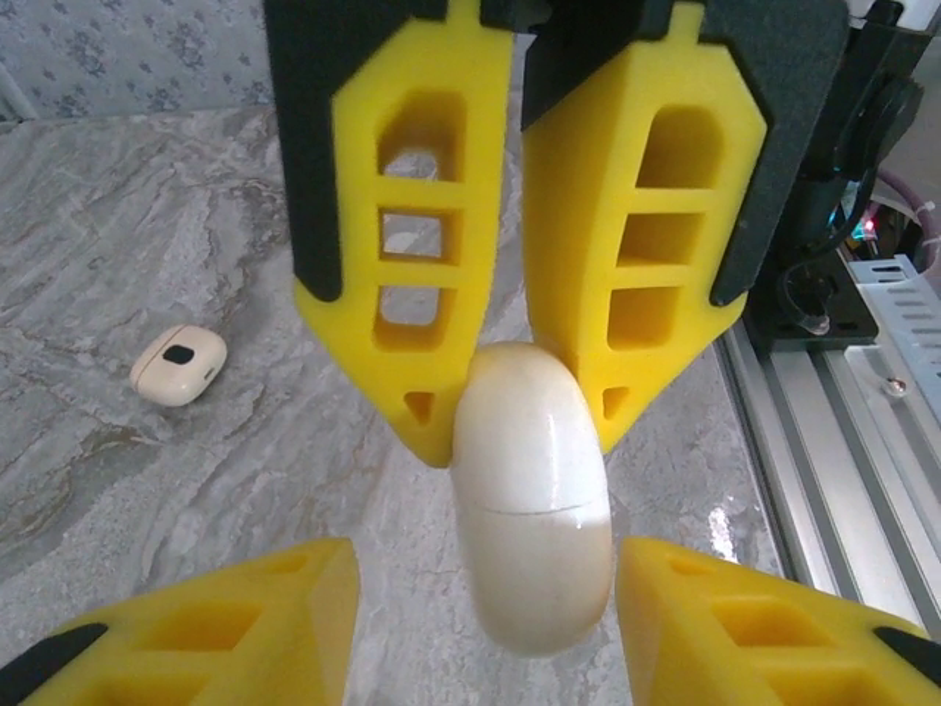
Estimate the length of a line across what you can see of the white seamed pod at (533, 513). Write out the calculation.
Physical size ≈ 4.4 cm
Edges: (510, 343), (552, 653)
Size in the image = sqrt((552 - 510)^2 + (653 - 343)^2) = 313 px
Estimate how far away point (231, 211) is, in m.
0.462
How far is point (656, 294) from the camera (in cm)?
8.9
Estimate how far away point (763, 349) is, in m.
0.332
